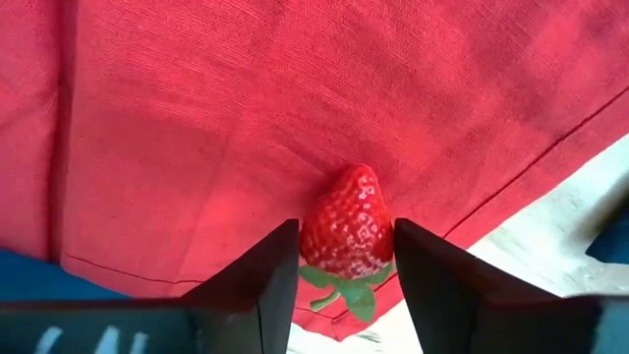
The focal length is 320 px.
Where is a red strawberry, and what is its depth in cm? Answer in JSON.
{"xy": [346, 242], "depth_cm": 9.6}
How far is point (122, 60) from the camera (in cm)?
7.6
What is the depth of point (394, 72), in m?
0.084
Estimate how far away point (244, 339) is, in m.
0.051
